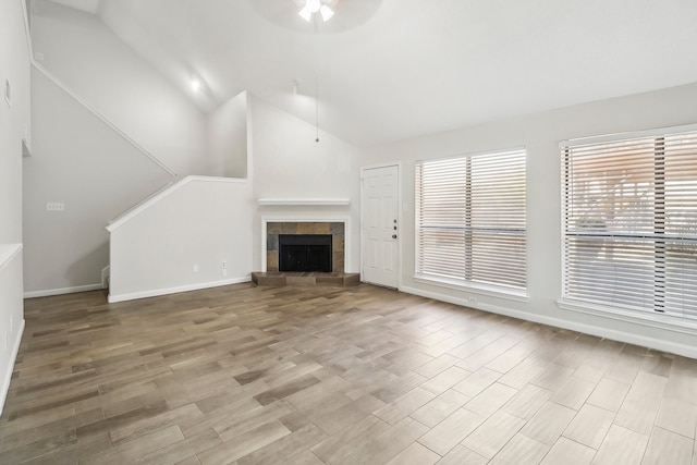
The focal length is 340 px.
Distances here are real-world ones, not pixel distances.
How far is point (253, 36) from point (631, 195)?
4664mm

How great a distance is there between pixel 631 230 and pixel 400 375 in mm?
2656

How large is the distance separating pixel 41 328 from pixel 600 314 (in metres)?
5.93

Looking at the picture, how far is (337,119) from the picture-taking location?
5.47 meters

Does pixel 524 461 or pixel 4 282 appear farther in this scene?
pixel 4 282

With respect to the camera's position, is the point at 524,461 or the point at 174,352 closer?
the point at 524,461

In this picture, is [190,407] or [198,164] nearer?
[190,407]

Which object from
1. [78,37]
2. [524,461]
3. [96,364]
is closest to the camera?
[524,461]

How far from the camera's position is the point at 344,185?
6.14 metres

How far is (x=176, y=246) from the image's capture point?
17.6 ft

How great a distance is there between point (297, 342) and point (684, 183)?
3.77 metres

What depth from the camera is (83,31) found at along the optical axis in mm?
6148

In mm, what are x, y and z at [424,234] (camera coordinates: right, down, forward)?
(1146, 33, 5180)

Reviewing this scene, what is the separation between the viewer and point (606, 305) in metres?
3.48

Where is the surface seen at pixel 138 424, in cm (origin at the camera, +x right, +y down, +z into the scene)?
(-126, 115, 205)

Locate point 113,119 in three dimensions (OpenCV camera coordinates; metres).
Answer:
(-4.45, -2.15, 6.49)

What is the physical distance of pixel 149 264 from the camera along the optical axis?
5090 millimetres

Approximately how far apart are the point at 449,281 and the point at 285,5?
3936mm

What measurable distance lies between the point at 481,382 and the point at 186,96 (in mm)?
7567

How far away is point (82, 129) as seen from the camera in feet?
17.7

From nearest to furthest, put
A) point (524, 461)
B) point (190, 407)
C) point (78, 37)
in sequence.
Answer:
point (524, 461) → point (190, 407) → point (78, 37)

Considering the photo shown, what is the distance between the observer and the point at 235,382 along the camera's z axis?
255 cm

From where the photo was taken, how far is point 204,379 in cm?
261
